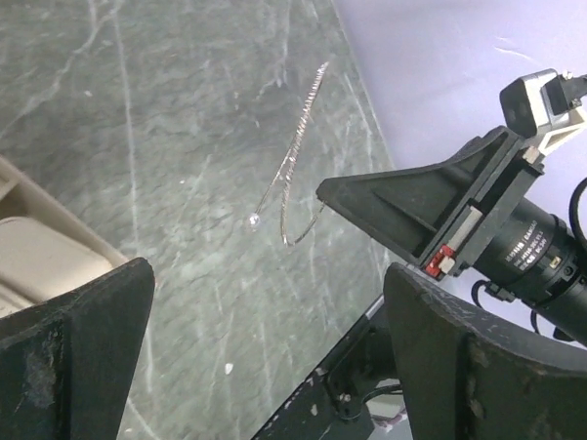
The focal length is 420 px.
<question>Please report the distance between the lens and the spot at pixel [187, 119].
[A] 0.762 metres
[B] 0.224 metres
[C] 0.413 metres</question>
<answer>[C]</answer>
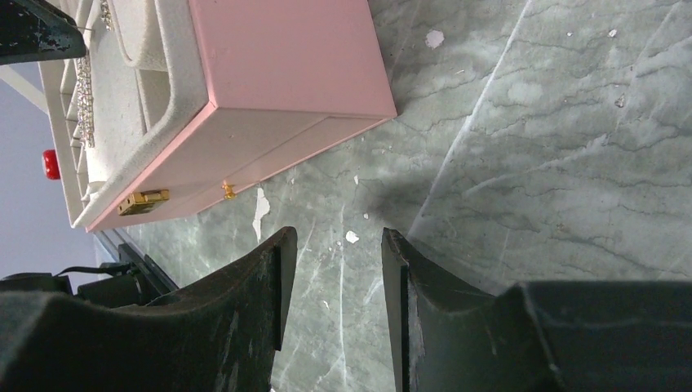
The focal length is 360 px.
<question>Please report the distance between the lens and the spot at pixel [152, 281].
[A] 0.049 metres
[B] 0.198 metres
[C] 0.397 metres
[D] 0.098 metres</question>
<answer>[C]</answer>
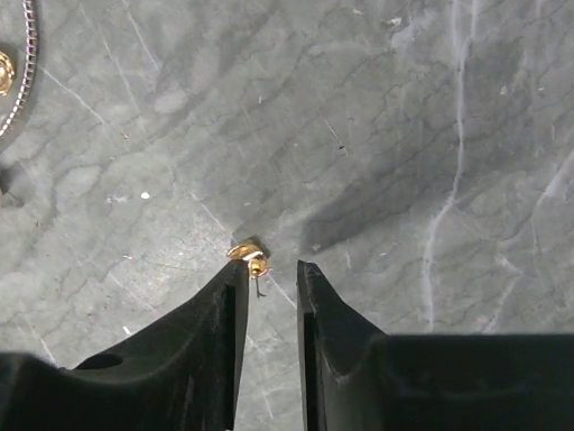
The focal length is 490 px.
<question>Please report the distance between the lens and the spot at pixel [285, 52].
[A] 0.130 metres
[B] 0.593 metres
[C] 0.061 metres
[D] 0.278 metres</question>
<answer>[A]</answer>
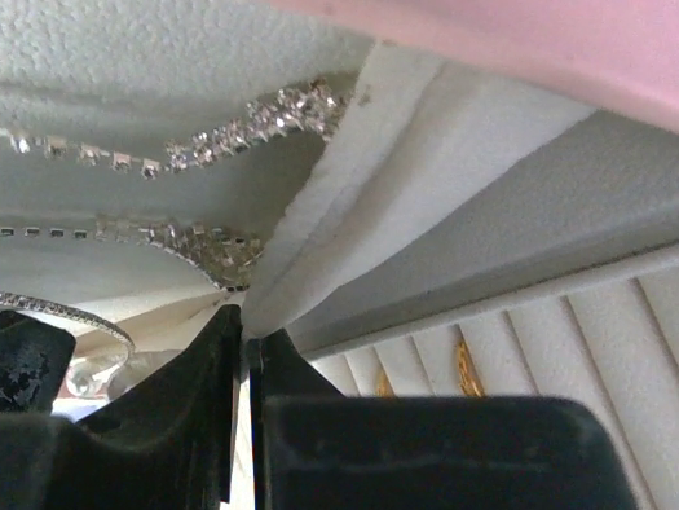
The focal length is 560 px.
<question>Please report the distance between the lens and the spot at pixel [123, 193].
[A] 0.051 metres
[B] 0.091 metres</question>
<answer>[B]</answer>
